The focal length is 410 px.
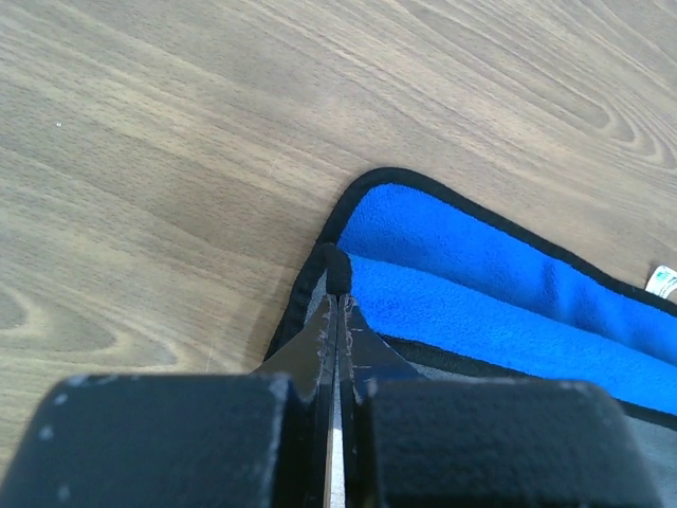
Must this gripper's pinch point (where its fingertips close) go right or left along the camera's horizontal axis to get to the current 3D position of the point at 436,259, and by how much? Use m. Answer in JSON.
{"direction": "right", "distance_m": 0.052}

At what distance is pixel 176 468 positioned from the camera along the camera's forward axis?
0.030 meters

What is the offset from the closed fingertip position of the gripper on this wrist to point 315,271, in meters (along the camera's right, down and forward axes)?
(-0.010, -0.008, 0.048)

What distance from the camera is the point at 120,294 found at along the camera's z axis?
0.182 m

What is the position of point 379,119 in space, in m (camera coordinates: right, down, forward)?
(0.020, -0.069, 0.217)

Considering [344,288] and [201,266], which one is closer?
[344,288]

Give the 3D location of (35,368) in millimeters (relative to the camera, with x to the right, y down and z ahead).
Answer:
(-129, 50, 173)

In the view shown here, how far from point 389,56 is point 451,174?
7.0cm

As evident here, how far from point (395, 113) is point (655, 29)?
7.90 inches

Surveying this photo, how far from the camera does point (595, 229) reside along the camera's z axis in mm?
258

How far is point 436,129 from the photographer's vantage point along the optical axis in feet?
0.741

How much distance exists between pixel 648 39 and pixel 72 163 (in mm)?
347

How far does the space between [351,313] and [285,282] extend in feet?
0.285

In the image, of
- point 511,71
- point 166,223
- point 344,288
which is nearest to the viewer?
point 344,288

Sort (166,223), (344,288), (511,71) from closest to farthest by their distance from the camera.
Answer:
(344,288) < (166,223) < (511,71)

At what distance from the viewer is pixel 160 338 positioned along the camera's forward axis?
0.187 meters

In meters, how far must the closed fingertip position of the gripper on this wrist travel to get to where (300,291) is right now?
0.052

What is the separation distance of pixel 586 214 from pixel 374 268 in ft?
0.510

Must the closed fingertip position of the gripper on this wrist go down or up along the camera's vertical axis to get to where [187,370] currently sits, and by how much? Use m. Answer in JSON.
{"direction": "down", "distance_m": 0.038}

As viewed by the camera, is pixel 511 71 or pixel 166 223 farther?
pixel 511 71

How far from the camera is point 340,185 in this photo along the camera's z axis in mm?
211

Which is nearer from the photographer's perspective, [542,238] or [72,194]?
[72,194]

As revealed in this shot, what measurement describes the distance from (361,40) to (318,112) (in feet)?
0.149

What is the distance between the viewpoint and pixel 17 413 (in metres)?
0.171

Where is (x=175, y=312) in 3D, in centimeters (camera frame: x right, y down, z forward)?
(-7.6, 2.8, 18.9)

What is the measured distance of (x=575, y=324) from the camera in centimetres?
24.2

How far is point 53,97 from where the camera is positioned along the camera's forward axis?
0.175 m
